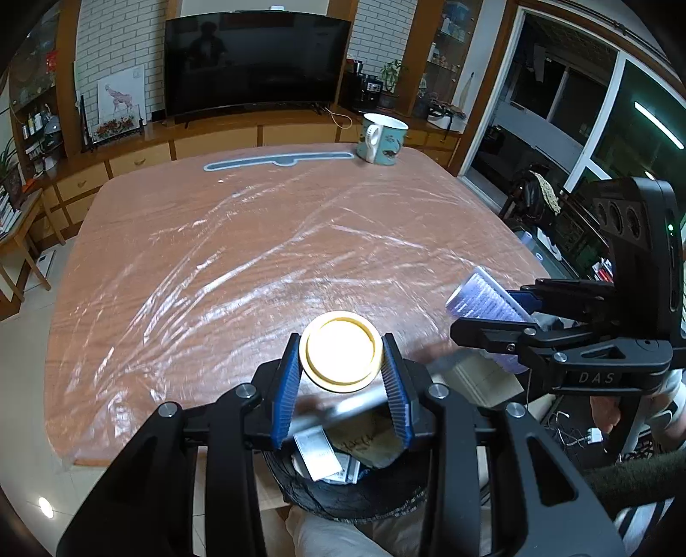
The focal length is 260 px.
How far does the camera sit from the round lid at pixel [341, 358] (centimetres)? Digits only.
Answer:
10.1
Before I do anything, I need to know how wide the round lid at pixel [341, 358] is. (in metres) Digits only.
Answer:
0.034
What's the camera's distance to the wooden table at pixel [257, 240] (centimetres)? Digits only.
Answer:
27.5
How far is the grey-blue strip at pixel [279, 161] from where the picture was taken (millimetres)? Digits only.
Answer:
404
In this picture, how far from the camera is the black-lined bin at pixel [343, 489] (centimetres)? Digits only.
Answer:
31.2
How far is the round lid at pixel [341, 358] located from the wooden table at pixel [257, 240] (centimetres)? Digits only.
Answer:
20.9
